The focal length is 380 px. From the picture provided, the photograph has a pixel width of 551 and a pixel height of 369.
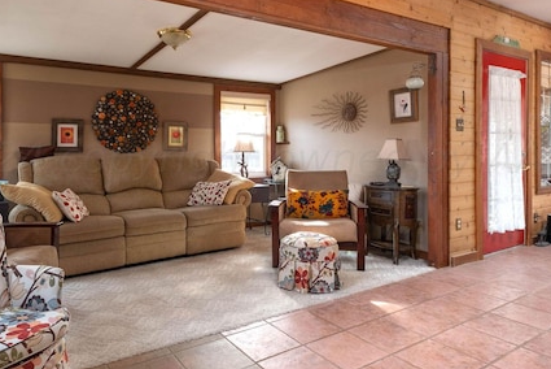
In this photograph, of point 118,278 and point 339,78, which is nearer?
point 118,278

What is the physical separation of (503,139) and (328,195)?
193 centimetres

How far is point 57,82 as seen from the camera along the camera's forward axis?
4.28 meters

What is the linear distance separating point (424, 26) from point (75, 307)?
367cm

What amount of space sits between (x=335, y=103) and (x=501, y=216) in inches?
89.7

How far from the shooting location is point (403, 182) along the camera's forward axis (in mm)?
4320

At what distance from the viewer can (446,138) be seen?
12.3 feet

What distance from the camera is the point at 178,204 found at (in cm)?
458

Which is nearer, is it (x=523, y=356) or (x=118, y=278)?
(x=523, y=356)

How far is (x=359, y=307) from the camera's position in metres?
2.87

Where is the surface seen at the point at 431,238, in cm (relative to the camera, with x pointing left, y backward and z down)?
(-145, -383, 50)

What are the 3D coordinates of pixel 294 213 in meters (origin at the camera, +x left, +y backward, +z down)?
(-0.18, -4.07, 0.30)

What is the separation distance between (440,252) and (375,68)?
218cm

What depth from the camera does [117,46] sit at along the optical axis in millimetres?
3782

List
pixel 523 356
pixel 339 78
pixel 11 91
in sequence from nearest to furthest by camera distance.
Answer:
pixel 523 356, pixel 11 91, pixel 339 78

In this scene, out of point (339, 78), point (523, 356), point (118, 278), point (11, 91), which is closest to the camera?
point (523, 356)

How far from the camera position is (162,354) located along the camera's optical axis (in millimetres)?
2136

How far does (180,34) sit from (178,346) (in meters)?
2.46

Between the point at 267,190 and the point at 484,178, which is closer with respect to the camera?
the point at 484,178

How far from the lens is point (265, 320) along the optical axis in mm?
2611

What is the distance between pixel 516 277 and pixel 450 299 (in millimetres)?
951

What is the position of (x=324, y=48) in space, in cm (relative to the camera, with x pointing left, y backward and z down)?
(-54, -434, -155)

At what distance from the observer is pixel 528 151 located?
4612 millimetres
